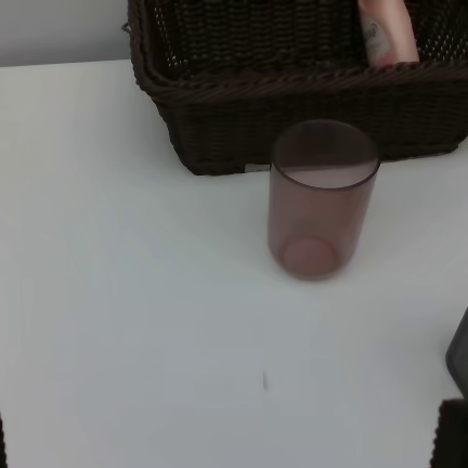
The real width of the cup is roughly 6.4 cm.
Measured along its longest side, the cup is about 11.5 cm.
The Euclidean distance from the cup @ (321,198) to the dark basket @ (324,98) measures 12.4 cm.
The camera is separated from the cup by 39.8 cm.
